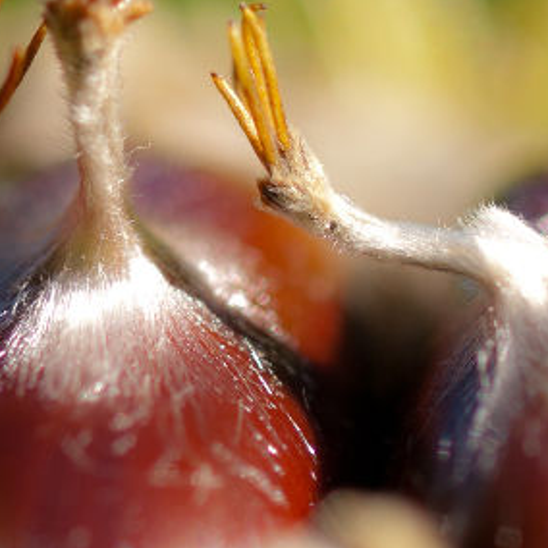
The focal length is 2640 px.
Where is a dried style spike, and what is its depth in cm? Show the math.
Location: (311, 180)
Opposite edges: (211, 76), (493, 288)
Apparent size = √((493 - 211)² + (288 - 76)²) = 353 px
Actual size ≈ 1.6 cm
Distance = focal length · actual size / apparent size = 2640 · 1.6 / 353 = 12.0 cm
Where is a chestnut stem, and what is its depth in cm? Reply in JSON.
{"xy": [89, 37], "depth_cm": 11.6}
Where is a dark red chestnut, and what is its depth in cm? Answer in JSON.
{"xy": [95, 371], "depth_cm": 12.1}
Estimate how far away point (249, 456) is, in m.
0.12
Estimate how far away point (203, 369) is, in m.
0.12
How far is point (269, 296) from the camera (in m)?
0.14
